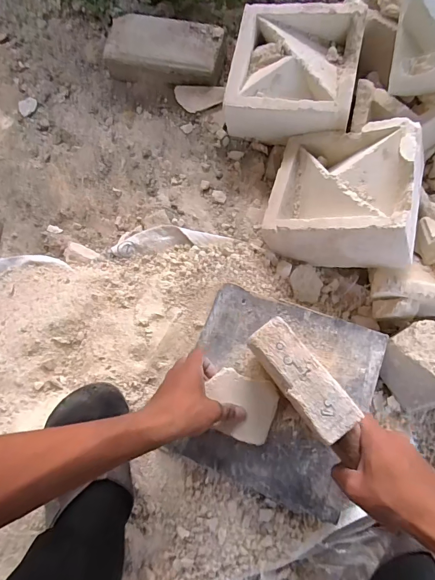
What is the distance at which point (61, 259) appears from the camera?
0.648 metres

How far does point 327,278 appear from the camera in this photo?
62.0 centimetres

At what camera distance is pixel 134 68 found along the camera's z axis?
28.59 inches

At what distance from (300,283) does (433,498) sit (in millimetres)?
326

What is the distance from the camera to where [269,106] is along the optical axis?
596 mm

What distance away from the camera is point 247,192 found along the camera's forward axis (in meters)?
0.666

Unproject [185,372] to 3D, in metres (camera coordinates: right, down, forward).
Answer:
(-0.038, 0.097, 0.449)

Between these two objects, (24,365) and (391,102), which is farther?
(391,102)

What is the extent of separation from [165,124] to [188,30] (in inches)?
6.60

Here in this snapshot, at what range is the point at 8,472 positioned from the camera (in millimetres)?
270

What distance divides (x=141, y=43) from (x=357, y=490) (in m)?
0.771

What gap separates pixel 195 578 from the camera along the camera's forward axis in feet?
1.654

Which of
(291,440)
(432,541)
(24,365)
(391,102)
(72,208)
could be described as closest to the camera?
(432,541)

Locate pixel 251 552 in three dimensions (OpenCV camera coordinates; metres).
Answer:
(0.044, 0.341, 0.497)

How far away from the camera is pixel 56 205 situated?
68.4cm

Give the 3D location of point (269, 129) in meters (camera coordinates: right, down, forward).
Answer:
(0.087, -0.269, 0.639)

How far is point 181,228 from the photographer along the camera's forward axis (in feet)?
2.038

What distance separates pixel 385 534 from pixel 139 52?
86.3 centimetres

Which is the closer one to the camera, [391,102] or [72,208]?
[391,102]

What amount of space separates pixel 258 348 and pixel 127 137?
19.79 inches

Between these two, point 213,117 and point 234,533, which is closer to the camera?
point 234,533

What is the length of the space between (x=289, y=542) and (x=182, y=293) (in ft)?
1.202

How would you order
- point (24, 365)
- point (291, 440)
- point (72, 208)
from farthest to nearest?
point (72, 208) > point (24, 365) > point (291, 440)
